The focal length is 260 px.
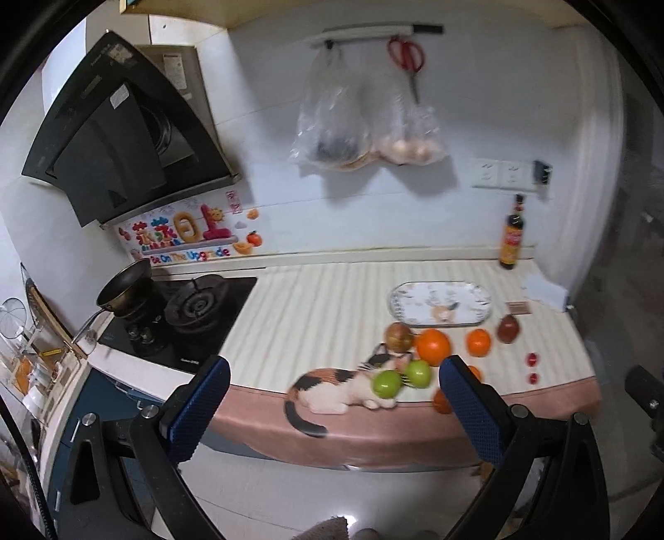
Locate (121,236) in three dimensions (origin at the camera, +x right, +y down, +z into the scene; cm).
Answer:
(-105.8, -23.1, 92.7)

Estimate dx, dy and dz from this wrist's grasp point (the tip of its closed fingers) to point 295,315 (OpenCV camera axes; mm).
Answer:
(-107, 57, 565)

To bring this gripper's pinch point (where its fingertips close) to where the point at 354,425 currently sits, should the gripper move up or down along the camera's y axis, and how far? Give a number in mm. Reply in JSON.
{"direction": "down", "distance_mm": 242}

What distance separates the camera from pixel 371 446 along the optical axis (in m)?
0.418

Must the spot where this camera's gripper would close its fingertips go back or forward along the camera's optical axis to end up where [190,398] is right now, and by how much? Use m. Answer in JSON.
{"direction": "back", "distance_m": 0.052}

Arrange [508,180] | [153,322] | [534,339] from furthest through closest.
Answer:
[153,322], [508,180], [534,339]

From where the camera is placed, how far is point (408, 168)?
0.625 metres

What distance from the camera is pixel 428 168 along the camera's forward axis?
24.11 inches

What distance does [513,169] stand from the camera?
1.795 ft

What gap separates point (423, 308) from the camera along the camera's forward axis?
24.98 inches

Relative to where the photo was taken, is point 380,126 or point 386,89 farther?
point 380,126

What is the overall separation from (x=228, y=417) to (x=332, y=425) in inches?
9.32

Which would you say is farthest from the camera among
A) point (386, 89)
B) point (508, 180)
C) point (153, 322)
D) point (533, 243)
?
point (153, 322)

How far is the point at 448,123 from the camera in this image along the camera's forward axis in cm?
51.4

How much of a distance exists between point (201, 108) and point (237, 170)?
0.763 ft

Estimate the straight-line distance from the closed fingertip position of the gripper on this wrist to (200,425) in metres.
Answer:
0.077

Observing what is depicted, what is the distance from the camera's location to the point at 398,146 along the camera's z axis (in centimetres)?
49.6

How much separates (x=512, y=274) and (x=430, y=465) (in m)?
0.611

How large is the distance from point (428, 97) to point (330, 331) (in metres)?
0.651

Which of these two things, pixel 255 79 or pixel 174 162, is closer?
pixel 255 79

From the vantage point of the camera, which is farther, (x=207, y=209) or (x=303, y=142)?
(x=207, y=209)

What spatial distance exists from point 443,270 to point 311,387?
1.725 ft

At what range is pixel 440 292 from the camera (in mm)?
663

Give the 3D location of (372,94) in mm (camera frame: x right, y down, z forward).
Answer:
(91, -444, 476)

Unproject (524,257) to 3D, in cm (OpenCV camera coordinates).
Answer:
(67.2, -8.9, 71.5)

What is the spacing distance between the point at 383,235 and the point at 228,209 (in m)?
0.521

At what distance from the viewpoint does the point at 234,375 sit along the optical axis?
1.859 feet
